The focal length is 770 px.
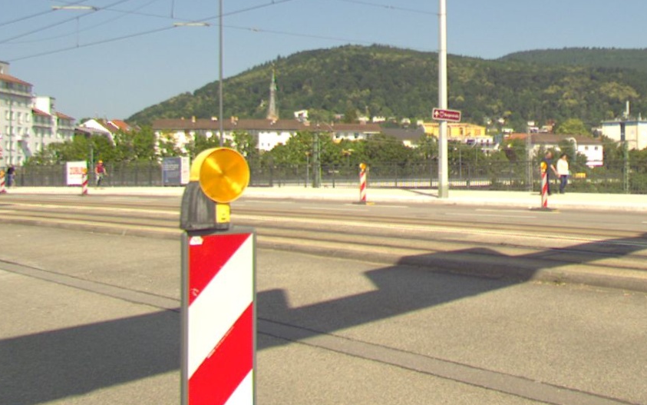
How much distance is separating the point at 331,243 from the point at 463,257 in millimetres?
2634

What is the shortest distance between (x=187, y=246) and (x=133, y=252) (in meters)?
0.80

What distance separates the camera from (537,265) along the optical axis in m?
8.47

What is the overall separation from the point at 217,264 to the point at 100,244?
4.00 m

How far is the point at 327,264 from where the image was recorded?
1013cm

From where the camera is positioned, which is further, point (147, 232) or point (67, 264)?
point (147, 232)

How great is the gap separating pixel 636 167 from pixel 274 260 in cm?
2125

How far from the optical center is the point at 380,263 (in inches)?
383

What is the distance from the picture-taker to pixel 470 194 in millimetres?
34224

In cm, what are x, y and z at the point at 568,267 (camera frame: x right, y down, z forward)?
(273, 71, 829)

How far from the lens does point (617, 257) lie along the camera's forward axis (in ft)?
30.2

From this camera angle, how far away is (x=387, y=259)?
9.64 m

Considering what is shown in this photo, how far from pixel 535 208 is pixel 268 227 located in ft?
44.4

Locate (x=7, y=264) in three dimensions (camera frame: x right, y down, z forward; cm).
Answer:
(-442, 83, 1190)

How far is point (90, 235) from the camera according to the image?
50.0 feet

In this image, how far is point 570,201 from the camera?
2649 cm

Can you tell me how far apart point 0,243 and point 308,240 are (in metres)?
5.97

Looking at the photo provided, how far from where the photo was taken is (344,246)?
11082 millimetres

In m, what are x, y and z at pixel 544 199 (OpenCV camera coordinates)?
(8.37, -0.06, 28.23)

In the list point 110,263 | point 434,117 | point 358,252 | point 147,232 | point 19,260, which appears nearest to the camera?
point 358,252

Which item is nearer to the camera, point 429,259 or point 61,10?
point 429,259

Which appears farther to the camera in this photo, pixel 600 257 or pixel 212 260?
pixel 212 260

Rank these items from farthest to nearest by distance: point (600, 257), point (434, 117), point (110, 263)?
point (434, 117) > point (110, 263) > point (600, 257)
